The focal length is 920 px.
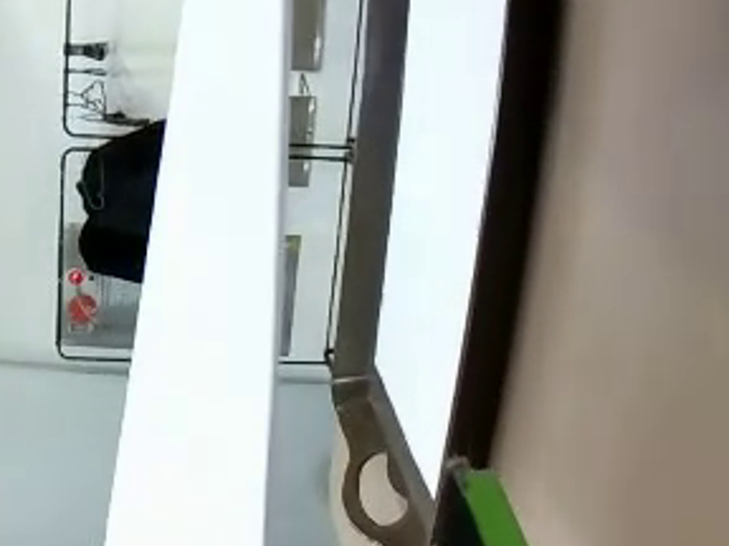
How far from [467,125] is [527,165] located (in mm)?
102

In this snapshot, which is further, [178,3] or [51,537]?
[51,537]

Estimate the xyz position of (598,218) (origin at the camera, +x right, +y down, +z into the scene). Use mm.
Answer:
(96, -21, 365)

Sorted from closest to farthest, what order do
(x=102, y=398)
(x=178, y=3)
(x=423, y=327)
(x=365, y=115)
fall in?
(x=423, y=327), (x=365, y=115), (x=178, y=3), (x=102, y=398)

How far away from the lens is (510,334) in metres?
0.447

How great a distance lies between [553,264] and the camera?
408 millimetres

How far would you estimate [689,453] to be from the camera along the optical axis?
29.0 centimetres

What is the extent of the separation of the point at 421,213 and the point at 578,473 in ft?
0.872

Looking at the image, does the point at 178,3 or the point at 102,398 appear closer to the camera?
the point at 178,3

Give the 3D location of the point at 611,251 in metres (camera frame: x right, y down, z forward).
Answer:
(0.098, -0.008, 0.354)

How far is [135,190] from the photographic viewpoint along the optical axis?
393.6 cm

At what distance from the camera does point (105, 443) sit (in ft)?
14.849

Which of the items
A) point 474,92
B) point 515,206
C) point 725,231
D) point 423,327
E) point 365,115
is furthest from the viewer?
point 365,115

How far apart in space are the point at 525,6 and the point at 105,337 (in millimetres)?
4184

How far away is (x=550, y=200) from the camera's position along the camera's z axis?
41.2 cm

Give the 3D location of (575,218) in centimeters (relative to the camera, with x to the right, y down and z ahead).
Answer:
(9.1, -2.2, 38.5)

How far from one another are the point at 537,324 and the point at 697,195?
0.140 meters

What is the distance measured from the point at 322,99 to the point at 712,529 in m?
3.955

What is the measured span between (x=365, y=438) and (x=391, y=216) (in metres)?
0.165

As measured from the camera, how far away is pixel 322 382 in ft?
15.002

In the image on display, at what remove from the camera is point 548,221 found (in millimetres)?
412

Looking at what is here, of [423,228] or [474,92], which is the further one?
[423,228]

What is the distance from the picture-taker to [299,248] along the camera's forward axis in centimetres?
438.3
